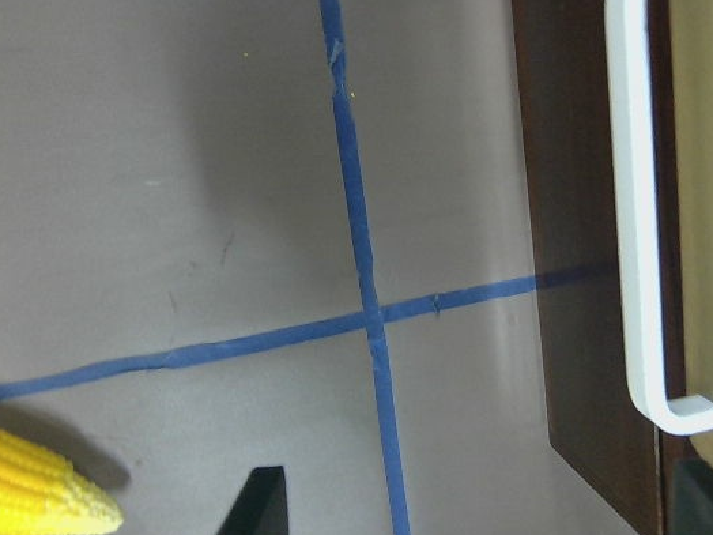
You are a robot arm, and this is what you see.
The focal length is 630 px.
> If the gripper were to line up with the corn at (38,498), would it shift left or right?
left
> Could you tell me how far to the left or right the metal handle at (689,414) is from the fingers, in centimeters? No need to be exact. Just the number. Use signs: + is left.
-8
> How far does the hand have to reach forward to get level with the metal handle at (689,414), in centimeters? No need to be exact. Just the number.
7
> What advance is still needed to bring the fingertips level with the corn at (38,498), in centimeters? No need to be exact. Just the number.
12
